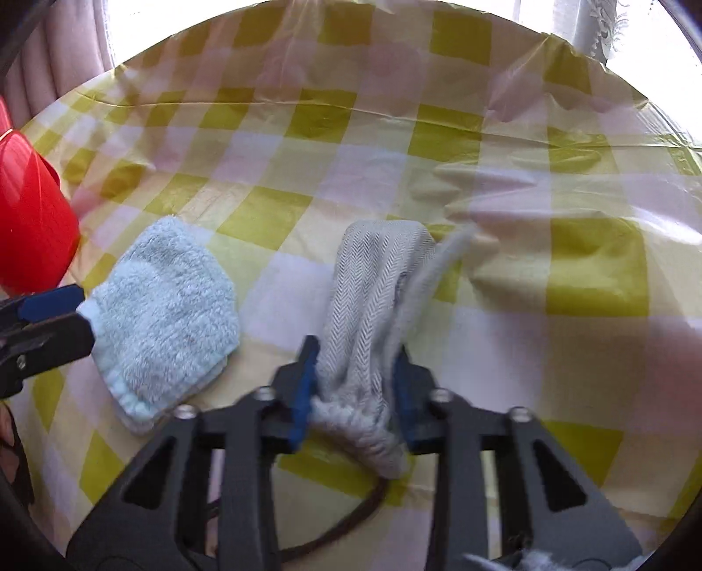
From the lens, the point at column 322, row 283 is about 150 mm away.
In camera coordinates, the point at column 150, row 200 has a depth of 202 mm.
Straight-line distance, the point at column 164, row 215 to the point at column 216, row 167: 67 mm.
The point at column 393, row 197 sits 183 mm from the camera.
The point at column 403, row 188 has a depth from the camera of 184 mm.
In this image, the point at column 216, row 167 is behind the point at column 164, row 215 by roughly 29 mm.
